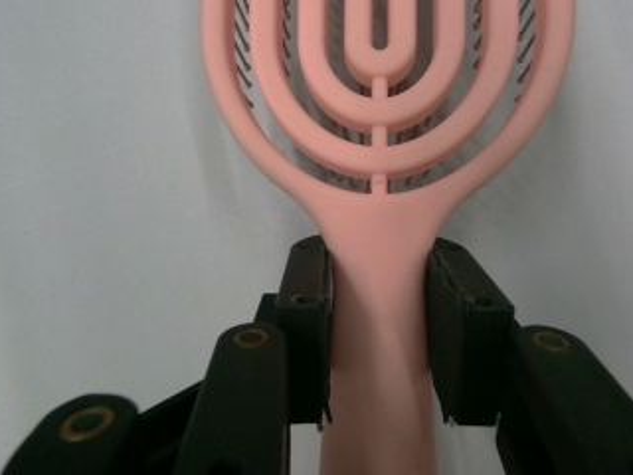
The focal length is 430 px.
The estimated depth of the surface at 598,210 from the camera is 11.3 centimeters.
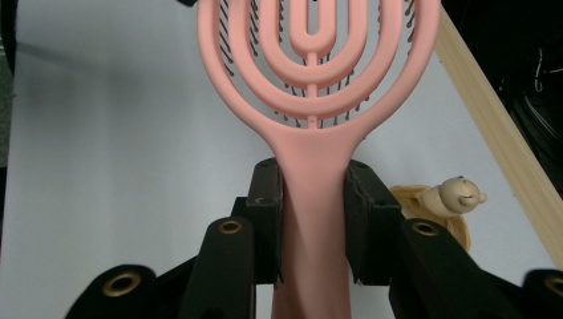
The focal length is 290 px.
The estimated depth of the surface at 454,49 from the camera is 42.7 centimeters.
